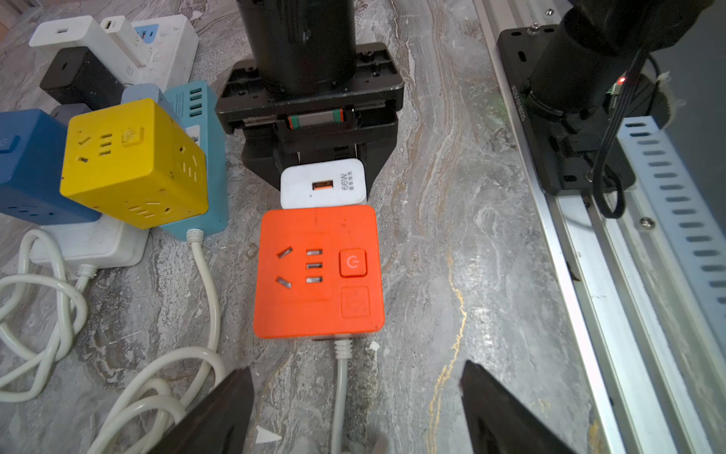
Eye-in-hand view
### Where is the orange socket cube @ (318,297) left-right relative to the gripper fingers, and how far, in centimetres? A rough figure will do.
left: 2

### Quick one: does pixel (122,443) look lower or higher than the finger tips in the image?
lower

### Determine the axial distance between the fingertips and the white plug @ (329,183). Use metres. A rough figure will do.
0.08

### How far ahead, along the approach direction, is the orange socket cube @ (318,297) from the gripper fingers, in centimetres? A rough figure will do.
4

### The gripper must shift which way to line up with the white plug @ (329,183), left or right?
left

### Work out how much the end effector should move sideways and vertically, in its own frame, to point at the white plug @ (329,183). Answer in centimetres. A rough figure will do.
left: 2; up: 4

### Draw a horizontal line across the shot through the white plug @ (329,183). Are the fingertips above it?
no

